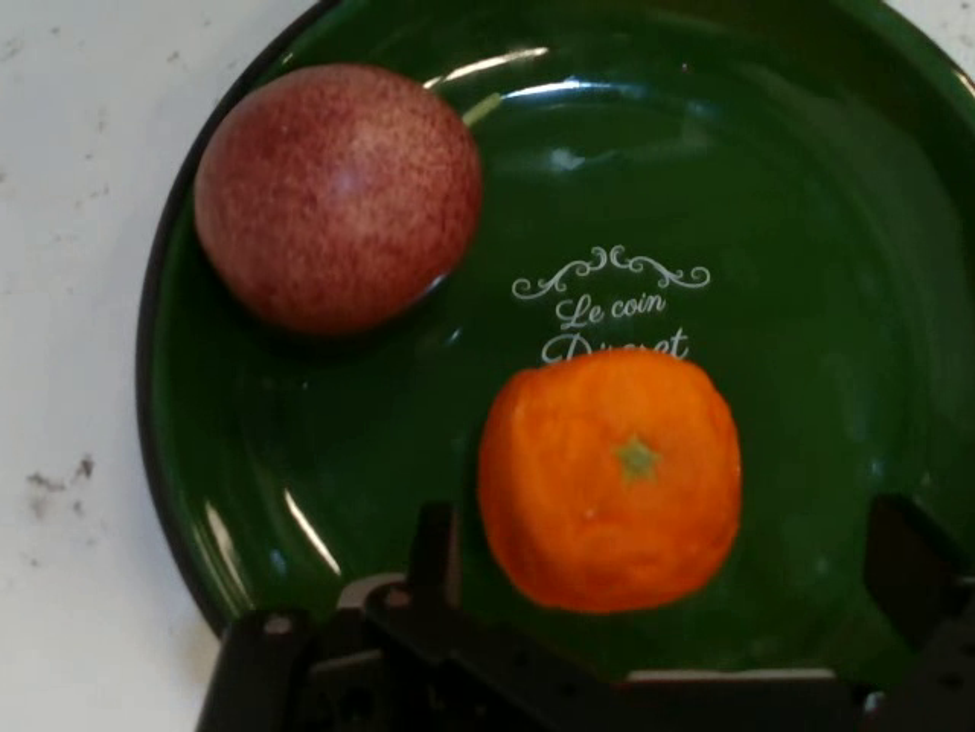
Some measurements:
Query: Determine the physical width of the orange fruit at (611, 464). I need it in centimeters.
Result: ~5.8 centimeters.
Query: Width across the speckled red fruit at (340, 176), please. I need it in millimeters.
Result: ~65 millimeters.
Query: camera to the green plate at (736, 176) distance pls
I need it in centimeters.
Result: ~26.0 centimeters.
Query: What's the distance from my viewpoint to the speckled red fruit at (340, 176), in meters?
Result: ~0.195 meters.
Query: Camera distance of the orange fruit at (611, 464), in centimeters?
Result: ~19.3 centimeters.
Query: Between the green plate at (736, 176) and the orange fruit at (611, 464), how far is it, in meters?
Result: ~0.109 meters.
